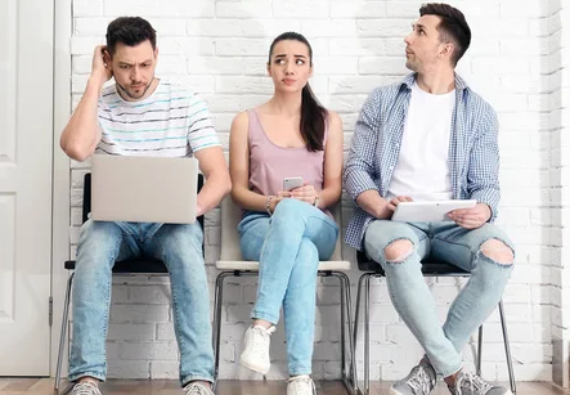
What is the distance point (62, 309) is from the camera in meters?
3.13

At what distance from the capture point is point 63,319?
279cm

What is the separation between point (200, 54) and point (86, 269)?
3.44ft

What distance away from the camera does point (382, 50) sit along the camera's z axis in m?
3.20

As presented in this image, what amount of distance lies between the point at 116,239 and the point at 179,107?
53 centimetres

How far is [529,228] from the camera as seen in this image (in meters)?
3.21

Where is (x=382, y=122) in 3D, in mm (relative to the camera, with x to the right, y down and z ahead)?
(354, -271, 2975)

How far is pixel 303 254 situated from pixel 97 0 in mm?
1343

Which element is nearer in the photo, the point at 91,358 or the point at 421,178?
the point at 91,358

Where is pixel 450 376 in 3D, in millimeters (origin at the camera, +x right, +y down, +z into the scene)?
(528, 569, 2643)

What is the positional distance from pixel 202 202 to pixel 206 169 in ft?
0.51

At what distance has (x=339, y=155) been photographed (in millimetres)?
3032

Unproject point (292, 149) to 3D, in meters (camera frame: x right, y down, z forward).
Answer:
(0.03, -0.18, 3.01)

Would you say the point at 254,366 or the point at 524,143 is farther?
the point at 524,143

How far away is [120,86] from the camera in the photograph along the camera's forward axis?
9.26 feet

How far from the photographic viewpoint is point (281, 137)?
119 inches

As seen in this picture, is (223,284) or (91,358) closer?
(91,358)

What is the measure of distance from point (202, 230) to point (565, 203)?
1.36 meters

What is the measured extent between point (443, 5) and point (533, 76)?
1.66 feet

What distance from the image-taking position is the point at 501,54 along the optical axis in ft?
10.6

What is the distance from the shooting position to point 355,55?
3196 mm
